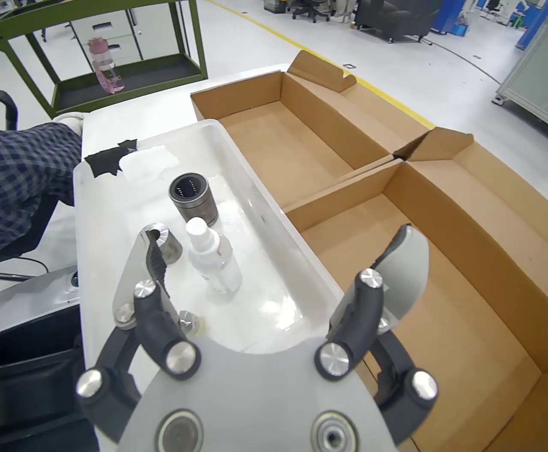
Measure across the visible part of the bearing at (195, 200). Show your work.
Actual size ≈ 4.6 cm
Edges: (177, 207), (212, 195)
Size in pixels = √((212 − 177)² + (207 − 195)²) = 37 px
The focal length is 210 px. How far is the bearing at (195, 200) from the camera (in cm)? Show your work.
Distance from the camera = focal length × actual size ÷ size in pixels = 210 × 4.6 ÷ 37 = 26.1 cm
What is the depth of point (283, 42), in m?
2.27
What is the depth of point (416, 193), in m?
0.28
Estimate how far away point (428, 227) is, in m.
0.28
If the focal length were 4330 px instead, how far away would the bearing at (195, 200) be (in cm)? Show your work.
Distance from the camera = focal length × actual size ÷ size in pixels = 4330 × 4.6 ÷ 37 = 538.3 cm
